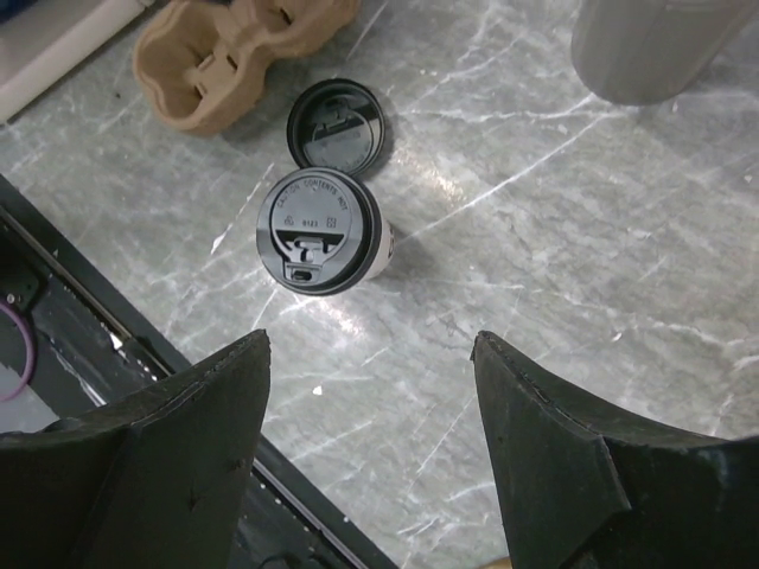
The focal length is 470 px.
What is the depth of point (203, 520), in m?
0.095
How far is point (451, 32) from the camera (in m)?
0.408
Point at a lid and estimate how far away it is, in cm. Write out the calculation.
Pixel: (336, 123)
Edges: (288, 118), (384, 132)
Span in the image = √((384 - 288)² + (132 - 118)²) = 97 px
True span ≈ 9.0 cm
Depth = focal length · true span / span in the image = 470 · 9.0 / 97 = 43.6 cm
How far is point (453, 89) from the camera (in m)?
0.407
